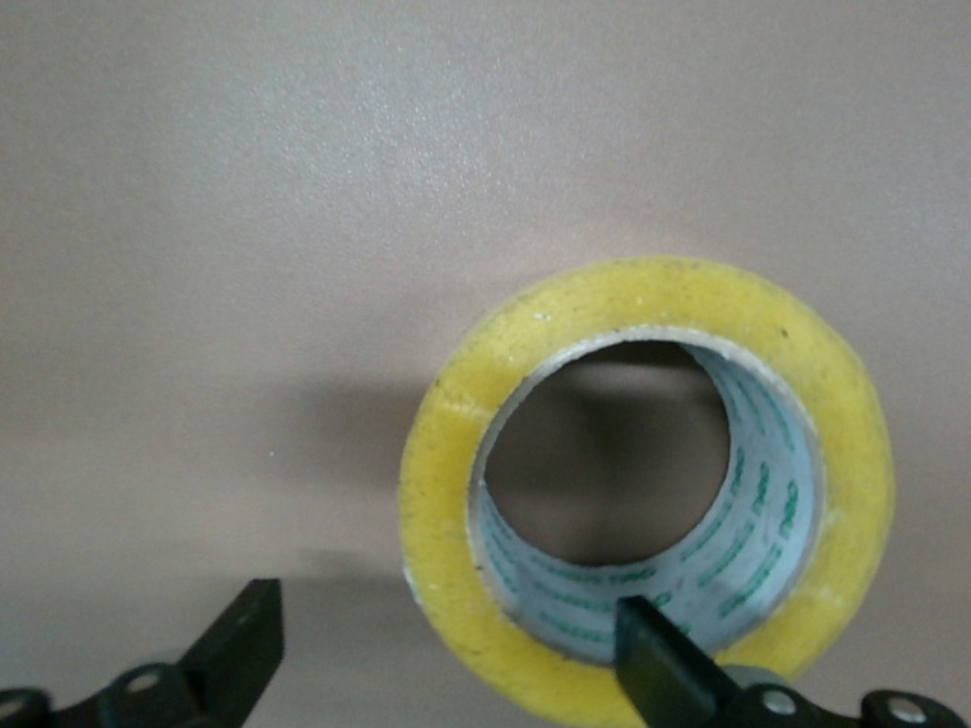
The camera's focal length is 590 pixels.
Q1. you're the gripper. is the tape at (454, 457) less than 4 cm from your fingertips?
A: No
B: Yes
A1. A

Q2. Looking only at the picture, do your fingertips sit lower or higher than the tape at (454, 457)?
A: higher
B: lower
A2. B

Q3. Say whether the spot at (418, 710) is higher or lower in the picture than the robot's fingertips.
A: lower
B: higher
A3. A

